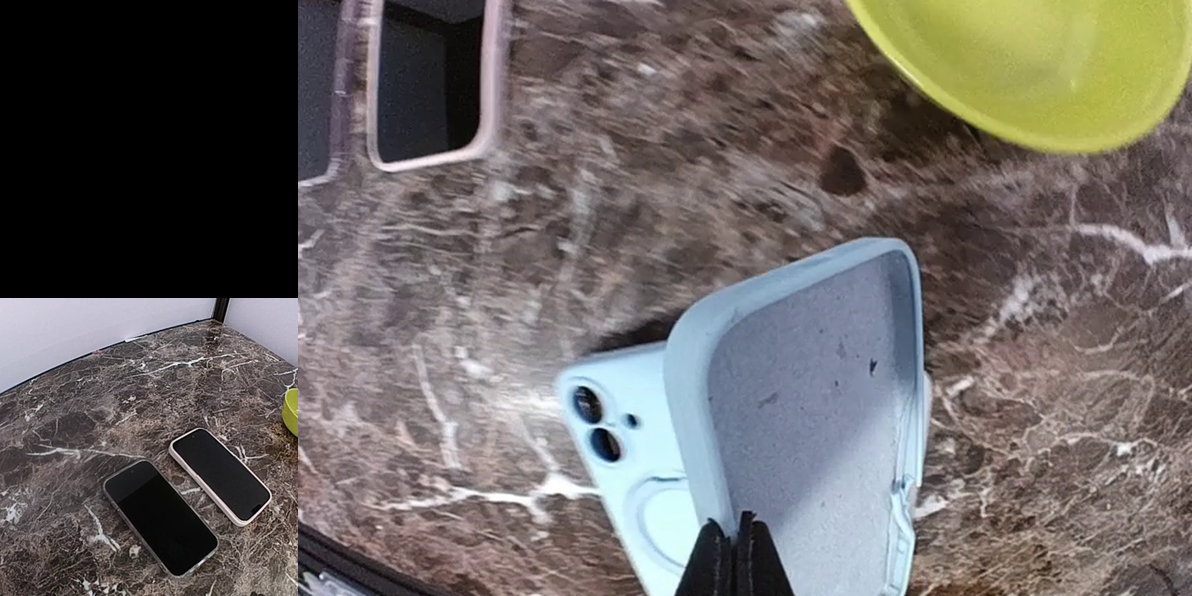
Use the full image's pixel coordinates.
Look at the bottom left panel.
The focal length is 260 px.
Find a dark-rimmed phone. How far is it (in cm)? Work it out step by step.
Location: (160, 517)
Edges: (120, 469), (199, 564)
Apparent span = sqrt((199 - 120)^2 + (564 - 469)^2) = 124 px
Real span ≈ 15.1 cm
Depth = focal length * real span / apparent span = 260 * 15.1 / 124 = 31.7 cm
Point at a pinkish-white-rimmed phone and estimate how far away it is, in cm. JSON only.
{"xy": [221, 475], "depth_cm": 33.4}
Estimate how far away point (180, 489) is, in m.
0.33
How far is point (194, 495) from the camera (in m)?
0.33
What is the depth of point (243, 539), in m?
0.30
